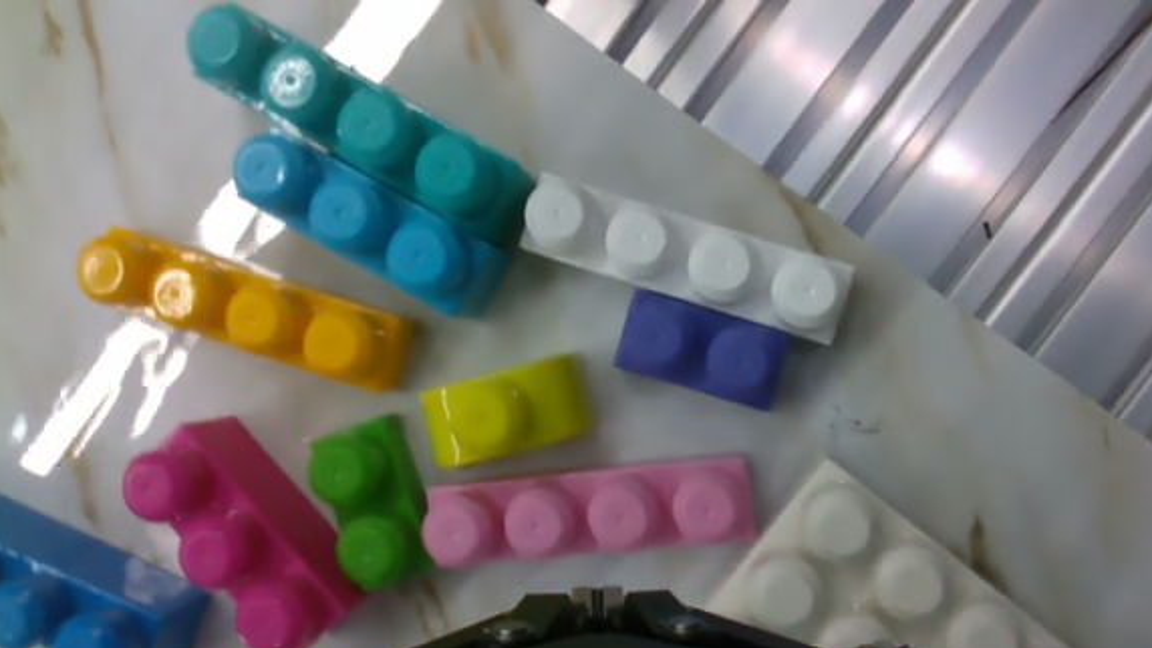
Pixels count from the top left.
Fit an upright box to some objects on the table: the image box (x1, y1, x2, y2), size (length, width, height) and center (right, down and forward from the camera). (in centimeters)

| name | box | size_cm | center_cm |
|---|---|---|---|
| blue toy brick | [234, 135, 510, 316] | [9.5, 2.9, 5.7] | [-7.4, -3.6, 35.3] |
| magenta toy brick | [423, 457, 755, 568] | [12.0, 3.1, 4.1] | [0.6, 7.1, 34.9] |
| blue toy brick | [614, 290, 789, 411] | [5.9, 3.0, 4.0] | [4.8, 1.0, 34.5] |
| white toy brick | [520, 173, 854, 344] | [11.9, 3.0, 3.9] | [4.2, -2.4, 34.7] |
| yellow toy brick | [421, 354, 594, 469] | [6.0, 3.0, 5.6] | [-2.5, 3.3, 34.6] |
| green toy brick | [308, 417, 435, 592] | [6.0, 3.3, 4.0] | [-7.7, 6.9, 36.0] |
| yellow toy brick | [77, 227, 415, 390] | [12.5, 3.1, 3.9] | [-12.8, -0.6, 36.9] |

